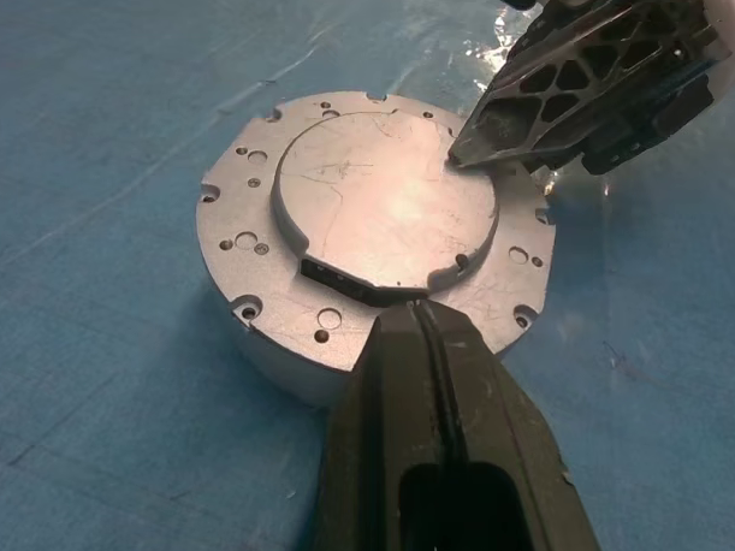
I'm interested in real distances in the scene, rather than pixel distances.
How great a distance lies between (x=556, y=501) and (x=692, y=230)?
0.674ft

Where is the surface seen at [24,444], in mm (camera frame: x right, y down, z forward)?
(-88, 44, 120)

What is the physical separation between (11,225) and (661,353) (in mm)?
240

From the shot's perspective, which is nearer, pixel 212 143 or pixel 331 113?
pixel 331 113

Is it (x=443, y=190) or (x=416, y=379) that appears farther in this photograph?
(x=443, y=190)

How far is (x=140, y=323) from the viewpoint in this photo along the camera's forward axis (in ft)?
0.490

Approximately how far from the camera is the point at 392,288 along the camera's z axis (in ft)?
0.344

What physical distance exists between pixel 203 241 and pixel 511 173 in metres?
0.085

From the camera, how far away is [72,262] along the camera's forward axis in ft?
0.539

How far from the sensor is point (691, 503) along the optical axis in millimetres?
133

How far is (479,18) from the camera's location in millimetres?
352

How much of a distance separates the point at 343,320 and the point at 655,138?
148 millimetres

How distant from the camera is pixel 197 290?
0.160m

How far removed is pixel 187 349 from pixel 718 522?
0.519ft

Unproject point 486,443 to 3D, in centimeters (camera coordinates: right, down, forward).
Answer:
(1.5, 2.1, 6.0)

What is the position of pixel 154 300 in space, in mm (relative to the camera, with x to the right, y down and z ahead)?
(-70, 8, 156)

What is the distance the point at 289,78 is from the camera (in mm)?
266

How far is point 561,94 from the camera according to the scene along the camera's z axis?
13.7 cm

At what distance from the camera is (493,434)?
61 millimetres

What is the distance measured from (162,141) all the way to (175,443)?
14.7 cm

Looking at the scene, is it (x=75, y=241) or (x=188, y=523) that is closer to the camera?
(x=188, y=523)

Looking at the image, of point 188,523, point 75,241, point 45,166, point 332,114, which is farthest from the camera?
point 45,166

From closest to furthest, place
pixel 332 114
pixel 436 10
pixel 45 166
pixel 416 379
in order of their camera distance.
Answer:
pixel 416 379 < pixel 332 114 < pixel 45 166 < pixel 436 10
